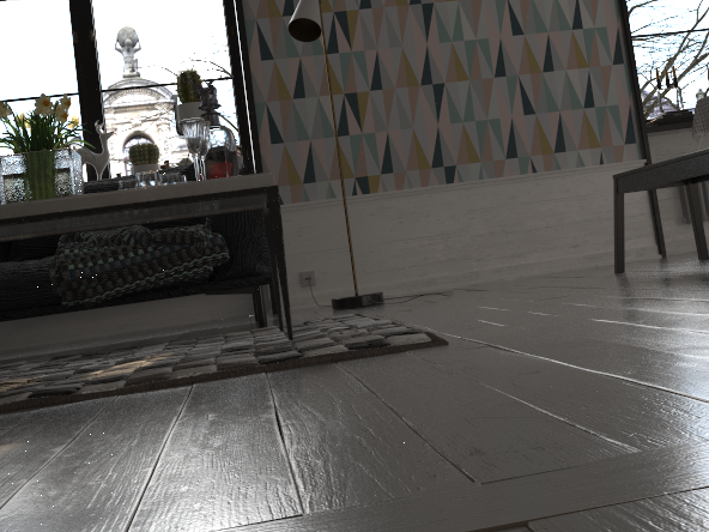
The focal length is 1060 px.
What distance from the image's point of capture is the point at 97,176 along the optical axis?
603cm

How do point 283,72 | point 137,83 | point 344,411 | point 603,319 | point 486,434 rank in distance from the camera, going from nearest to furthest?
point 486,434
point 344,411
point 603,319
point 283,72
point 137,83

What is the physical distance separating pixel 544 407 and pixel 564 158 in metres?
5.05

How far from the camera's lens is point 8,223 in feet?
9.89

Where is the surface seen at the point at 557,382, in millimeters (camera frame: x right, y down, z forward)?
(295, 169, 1549)

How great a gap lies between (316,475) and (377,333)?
161cm

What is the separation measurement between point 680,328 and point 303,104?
426cm

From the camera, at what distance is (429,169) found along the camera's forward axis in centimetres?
614

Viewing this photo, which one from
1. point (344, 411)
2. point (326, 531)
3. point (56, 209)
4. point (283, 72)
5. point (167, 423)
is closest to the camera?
point (326, 531)

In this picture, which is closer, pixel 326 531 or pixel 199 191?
pixel 326 531

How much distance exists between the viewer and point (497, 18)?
6.20m

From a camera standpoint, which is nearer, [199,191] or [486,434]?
[486,434]

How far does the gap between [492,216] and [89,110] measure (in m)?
2.41

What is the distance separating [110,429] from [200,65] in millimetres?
36000

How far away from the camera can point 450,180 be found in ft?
20.2

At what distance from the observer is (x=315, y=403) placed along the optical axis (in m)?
1.73

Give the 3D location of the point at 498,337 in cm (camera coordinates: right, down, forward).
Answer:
(33, 16, 241)

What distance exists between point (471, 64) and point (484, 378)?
15.3ft

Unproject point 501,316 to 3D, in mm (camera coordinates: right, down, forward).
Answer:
(430, 148, 3117)

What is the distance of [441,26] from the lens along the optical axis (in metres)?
6.16

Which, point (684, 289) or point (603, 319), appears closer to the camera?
point (603, 319)

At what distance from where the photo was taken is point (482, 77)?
6.18m

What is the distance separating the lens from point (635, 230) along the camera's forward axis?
20.6ft
